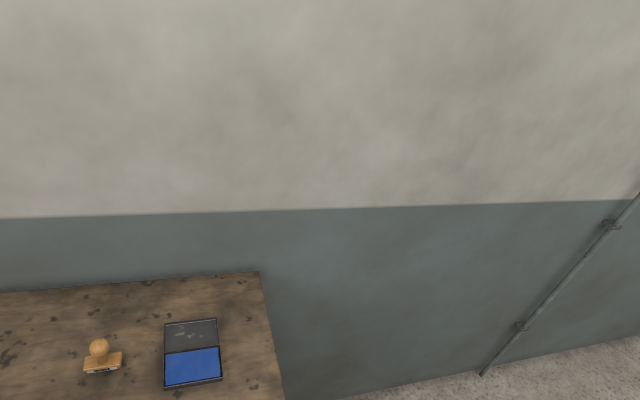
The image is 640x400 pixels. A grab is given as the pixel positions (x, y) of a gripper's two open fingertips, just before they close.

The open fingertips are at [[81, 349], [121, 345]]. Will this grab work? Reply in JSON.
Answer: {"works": true}

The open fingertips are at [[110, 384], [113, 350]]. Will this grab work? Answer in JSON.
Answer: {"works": false, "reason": "finger_hits_object"}

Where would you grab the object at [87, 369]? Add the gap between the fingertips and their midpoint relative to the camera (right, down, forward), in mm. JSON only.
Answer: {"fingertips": [[85, 353], [115, 347]], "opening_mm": 48, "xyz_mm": [-402, 276, 712]}

